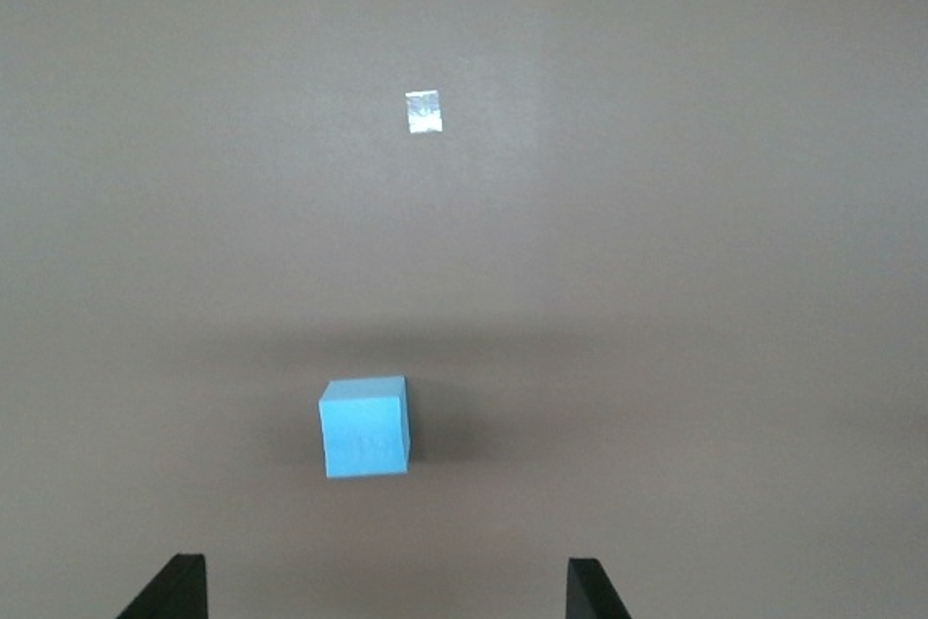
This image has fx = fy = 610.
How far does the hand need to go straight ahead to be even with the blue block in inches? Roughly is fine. About 11 in
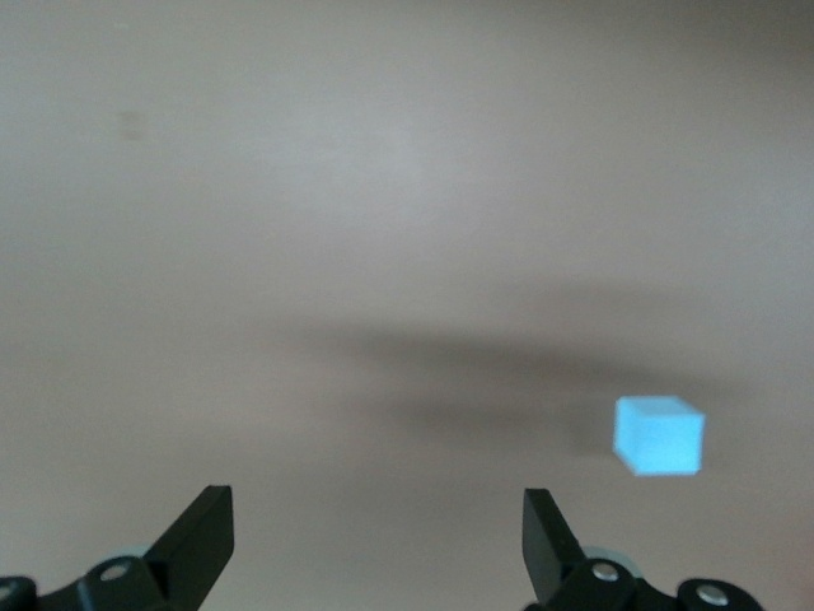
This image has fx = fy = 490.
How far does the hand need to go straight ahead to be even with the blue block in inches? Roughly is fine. About 13 in
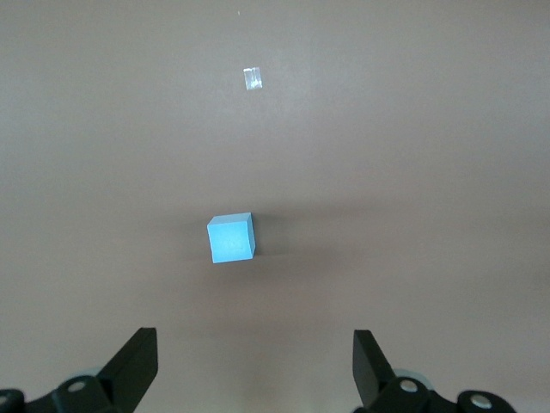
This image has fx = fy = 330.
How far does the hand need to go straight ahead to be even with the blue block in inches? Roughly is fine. About 13 in
